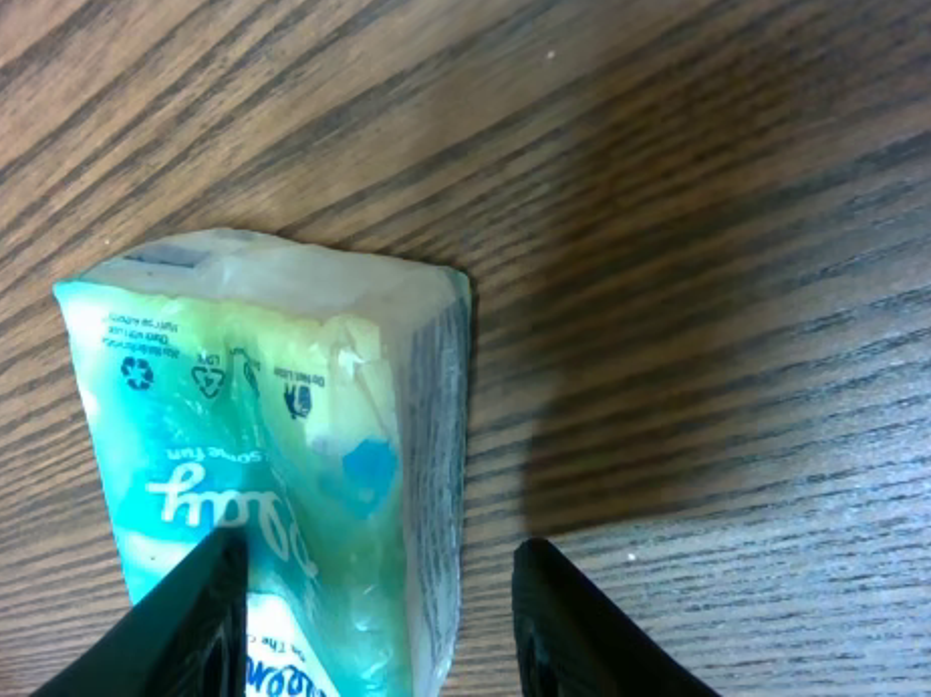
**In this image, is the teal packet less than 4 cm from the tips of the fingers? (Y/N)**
Y

